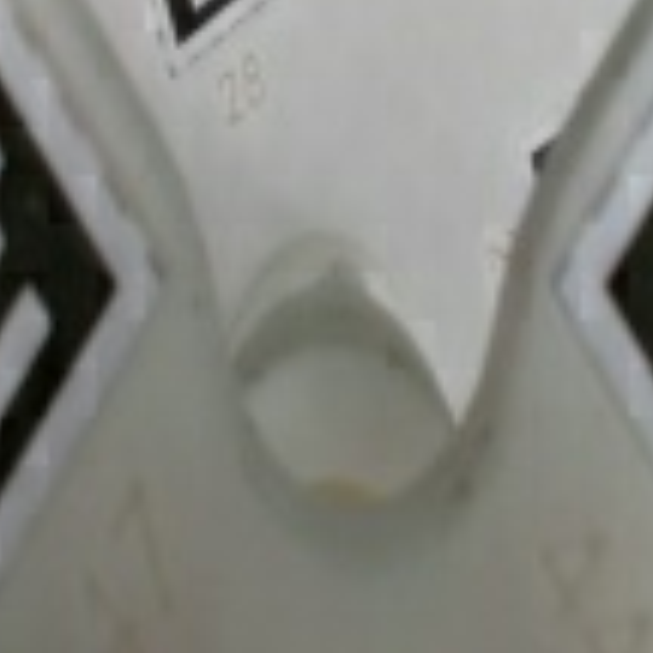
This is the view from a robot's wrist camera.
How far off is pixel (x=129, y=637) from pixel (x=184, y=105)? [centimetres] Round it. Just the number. 14
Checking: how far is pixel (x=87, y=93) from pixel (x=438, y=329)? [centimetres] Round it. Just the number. 15
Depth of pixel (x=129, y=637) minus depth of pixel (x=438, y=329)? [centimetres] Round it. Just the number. -13
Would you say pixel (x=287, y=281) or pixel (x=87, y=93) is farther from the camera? pixel (x=287, y=281)
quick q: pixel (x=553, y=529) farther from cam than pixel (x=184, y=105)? nope
